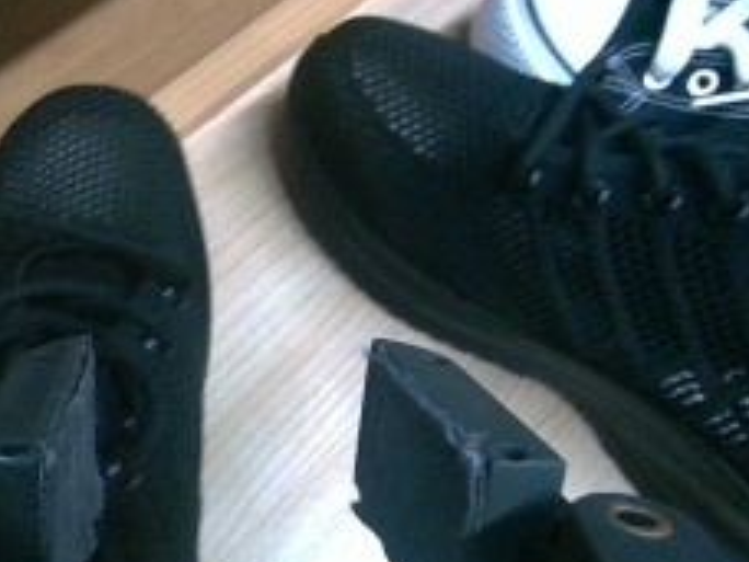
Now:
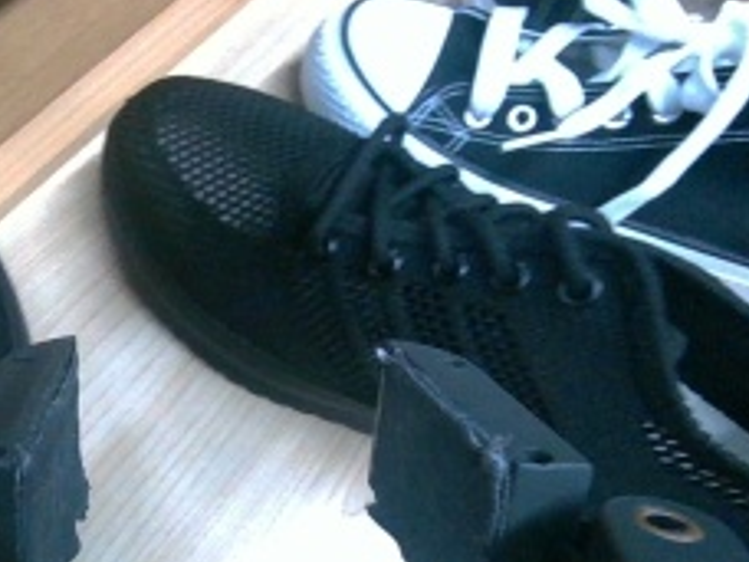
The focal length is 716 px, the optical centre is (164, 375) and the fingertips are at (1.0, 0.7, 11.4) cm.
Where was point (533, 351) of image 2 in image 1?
[745, 282]
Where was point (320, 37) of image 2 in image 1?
out of view
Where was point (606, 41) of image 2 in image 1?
out of view
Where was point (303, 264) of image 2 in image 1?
[499, 195]
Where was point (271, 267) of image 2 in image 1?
[463, 198]
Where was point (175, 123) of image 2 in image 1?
[371, 58]
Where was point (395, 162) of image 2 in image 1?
[596, 105]
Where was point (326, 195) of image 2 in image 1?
[531, 129]
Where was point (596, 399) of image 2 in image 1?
out of view
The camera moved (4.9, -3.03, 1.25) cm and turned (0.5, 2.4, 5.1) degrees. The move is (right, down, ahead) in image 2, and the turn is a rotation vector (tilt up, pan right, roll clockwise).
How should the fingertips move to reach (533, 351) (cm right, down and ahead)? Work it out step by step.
In image 1: (745, 282)
Lens distortion: small
With the camera's turn undone = (745, 282) rotated by (-0.5, -2.4, -5.1) degrees = (686, 243)
Parallax in x = 686 - 533 = 153 px
Pixels from centre = 686 - 164 = 522 px
Depth = (focal length * move right - pixels from centre * move ahead) / parallax = (716 * 4.9 - 522 * 1.25) / 153 = (3508.4 - 652.5) / 153 = 2855.9 / 153 = 18.7 cm
Right of the camera = (x - centre x) * depth / focal length = (533 - 164) * 18.7 / 716 = 9.6 cm
Down from the camera = (y - centre y) * depth / focal length = (351 - 375) * 18.7 / 716 = -0.6 cm
From the fingertips = (right, down, depth) - fingertips = (9.6, -0.6, 18.7) - (1.0, 0.7, 11.4) = (8.6, -1.3, 7.3) cm
If I closed now, would that point be between the fingertips? no
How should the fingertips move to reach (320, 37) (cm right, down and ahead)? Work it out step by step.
In image 1: out of view, so can't triangulate
Depth by eye ~ 28.6 cm
Right of the camera = (x - centre x) * depth / focal length = (320 - 164) * 28.6 / 716 = 6.2 cm
Down from the camera = (y - centre y) * depth / focal length = (37 - 375) * 28.6 / 716 = -13.5 cm
From the fingertips = (right, down, depth) - fingertips = (6.2, -13.5, 28.6) - (1.0, 0.7, 11.4) = (5.2, -14.2, 17.2) cm
If I closed now, would that point be between the fingertips? no
